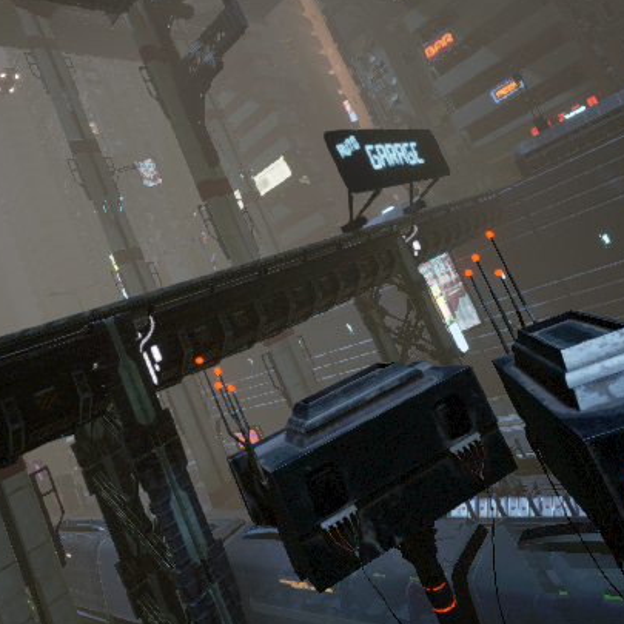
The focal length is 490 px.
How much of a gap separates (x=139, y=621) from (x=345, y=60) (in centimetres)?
4633

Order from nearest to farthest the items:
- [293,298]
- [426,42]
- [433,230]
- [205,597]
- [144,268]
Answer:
[205,597] < [293,298] < [433,230] < [144,268] < [426,42]

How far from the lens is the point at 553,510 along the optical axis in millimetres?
19466

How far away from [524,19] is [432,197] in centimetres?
1544

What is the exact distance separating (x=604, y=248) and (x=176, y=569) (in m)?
27.5

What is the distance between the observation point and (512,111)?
124 ft

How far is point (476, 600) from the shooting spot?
33.7ft

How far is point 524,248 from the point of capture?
1218 inches

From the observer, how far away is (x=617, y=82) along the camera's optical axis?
34860 mm

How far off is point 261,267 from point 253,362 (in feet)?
110

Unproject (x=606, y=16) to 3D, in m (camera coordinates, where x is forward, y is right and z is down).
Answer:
(35.39, 20.29, -20.82)

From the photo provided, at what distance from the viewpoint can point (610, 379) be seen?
147 inches

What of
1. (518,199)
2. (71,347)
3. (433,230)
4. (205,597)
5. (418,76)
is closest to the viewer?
(71,347)

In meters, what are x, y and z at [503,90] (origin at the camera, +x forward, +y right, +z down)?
(37.34, 13.99, -16.69)

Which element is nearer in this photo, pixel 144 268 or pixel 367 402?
pixel 367 402

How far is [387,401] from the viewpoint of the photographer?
576cm

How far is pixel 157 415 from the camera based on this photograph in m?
10.7

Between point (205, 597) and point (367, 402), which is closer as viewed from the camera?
point (367, 402)

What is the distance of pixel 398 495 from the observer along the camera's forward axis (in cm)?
554

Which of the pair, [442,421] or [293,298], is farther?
[293,298]

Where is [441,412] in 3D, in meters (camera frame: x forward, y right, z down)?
(5.79, 1.37, 1.06)

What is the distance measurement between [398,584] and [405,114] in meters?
39.0

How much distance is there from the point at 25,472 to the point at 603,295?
96.9 feet
